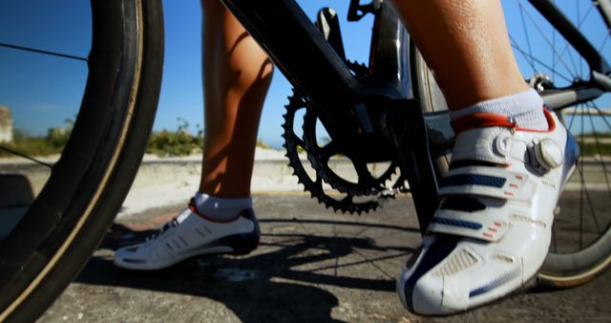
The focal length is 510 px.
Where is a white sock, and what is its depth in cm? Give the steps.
Location: (512, 109)
Edge pixels: (452, 111), (542, 110)
Size in pixels = √((542 − 452)² + (111 − 110)²) = 90 px
True size ≈ 8.7 cm
Distance = focal length × true size / size in pixels = 510 × 8.7 / 90 = 49.3 cm
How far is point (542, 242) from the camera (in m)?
0.48
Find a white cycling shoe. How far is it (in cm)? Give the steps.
Location: (489, 216)
Edge pixels: (433, 313), (548, 111)
Size in pixels = √((548 − 433)² + (313 − 111)²) = 232 px
True size ≈ 21.5 cm
Distance = focal length × true size / size in pixels = 510 × 21.5 / 232 = 47.3 cm
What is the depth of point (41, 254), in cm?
40.4
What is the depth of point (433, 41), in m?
0.49
